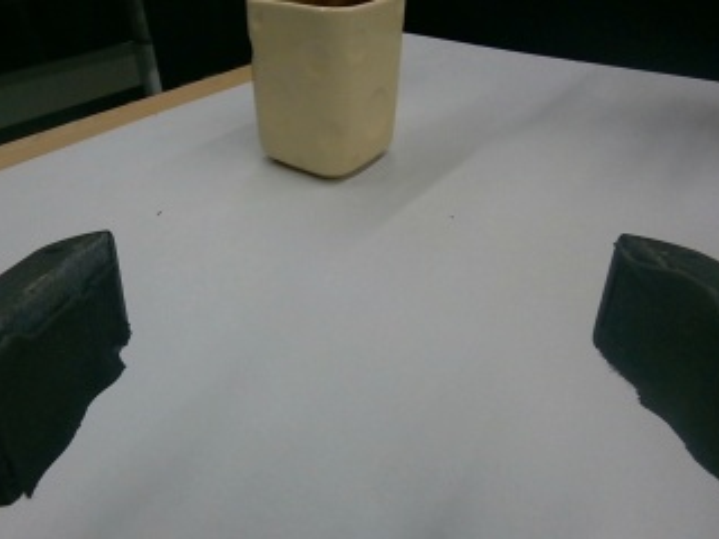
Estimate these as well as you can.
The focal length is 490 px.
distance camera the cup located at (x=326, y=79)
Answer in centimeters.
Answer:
29.2 cm
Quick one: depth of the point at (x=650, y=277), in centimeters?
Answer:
7.1 cm
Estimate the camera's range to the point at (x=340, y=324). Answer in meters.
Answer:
0.230 m
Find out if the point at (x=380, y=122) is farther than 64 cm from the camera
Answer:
No
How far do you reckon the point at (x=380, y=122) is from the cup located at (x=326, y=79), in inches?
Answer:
2.4 in
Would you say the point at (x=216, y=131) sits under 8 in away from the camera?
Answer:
No
